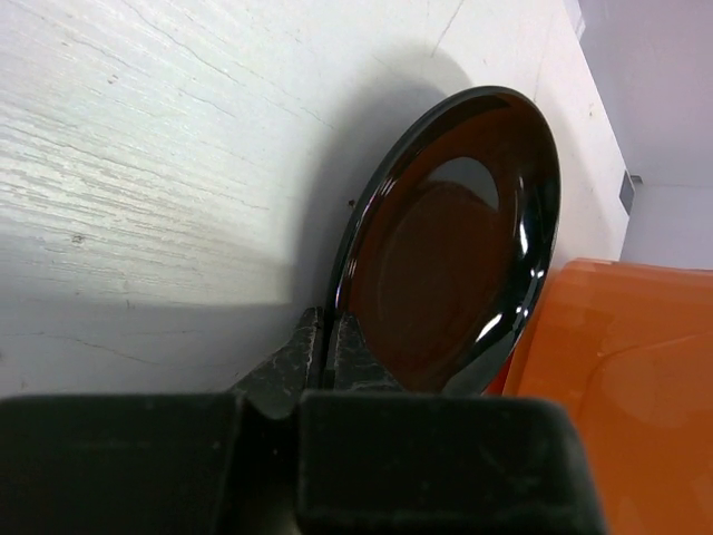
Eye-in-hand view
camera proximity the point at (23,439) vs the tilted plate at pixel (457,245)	The point at (23,439)
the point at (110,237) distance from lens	9.4 centimeters
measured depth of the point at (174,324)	11.0 centimeters
